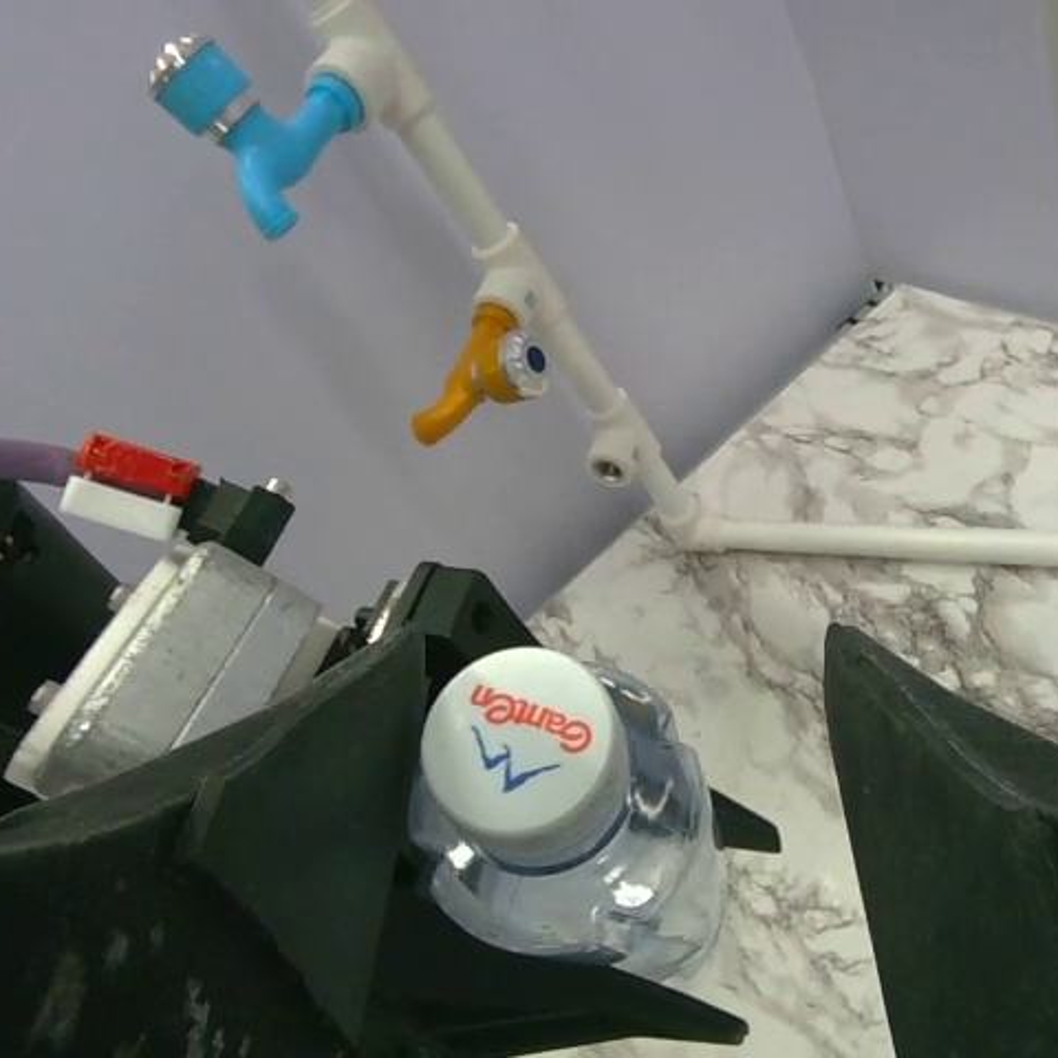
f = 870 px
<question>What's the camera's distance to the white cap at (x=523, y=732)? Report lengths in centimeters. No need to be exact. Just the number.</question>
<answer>13</answer>
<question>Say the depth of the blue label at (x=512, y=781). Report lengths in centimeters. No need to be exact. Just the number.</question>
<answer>13</answer>
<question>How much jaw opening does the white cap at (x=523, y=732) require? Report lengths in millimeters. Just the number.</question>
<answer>34</answer>
